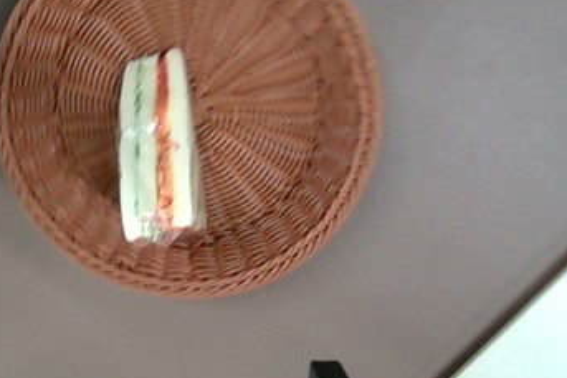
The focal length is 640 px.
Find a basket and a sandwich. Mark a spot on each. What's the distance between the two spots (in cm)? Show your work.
Basket: pixel (283, 86), depth ≈ 51.3 cm
Sandwich: pixel (161, 147), depth ≈ 45.7 cm
Difference in the image plane ≈ 10.6 cm
Depth difference = 51.3 - 45.7 = 5.6 cm
Distance = √(difference in the image plane² + depth difference²) = √(10.6² + 5.6²) = 12.0 cm
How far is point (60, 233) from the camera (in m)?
0.516
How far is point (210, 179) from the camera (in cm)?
53.4
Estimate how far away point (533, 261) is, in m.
0.547
